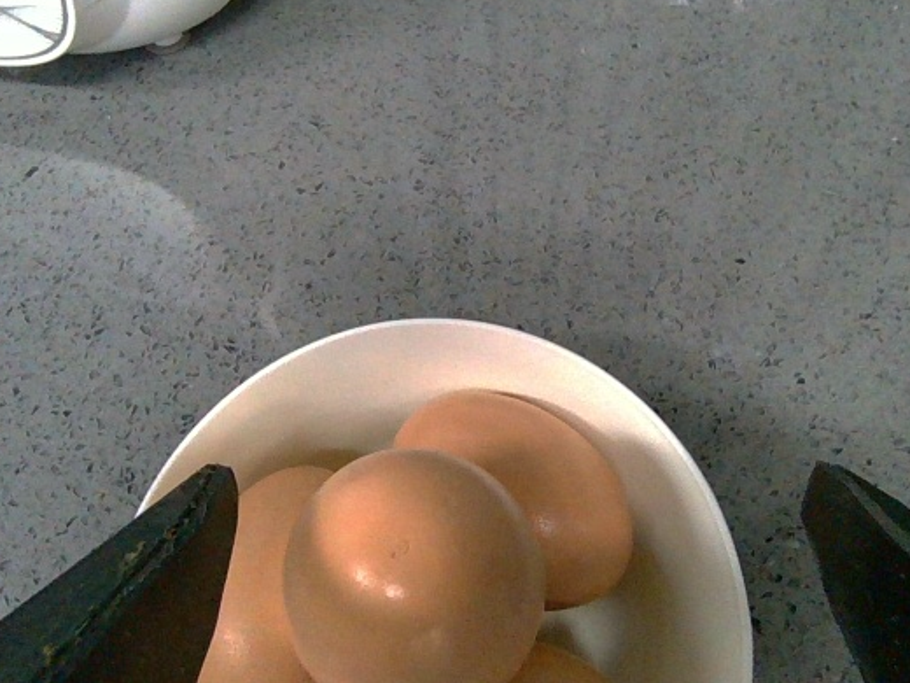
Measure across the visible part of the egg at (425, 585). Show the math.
True size ≈ 3.8 cm
Edges: (284, 585), (543, 585)
Size in the image = 543 − 284 = 259 px
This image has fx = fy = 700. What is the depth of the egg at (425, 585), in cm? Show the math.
Depth = focal length × true size / size in the image = 700 × 3.8 / 259 = 10.3 cm
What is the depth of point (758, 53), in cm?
26.7
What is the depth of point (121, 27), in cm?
25.0
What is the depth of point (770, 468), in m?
0.182
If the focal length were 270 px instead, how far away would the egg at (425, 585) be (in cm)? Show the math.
Depth = focal length × true size / size in the image = 270 × 3.8 / 259 = 4.0 cm
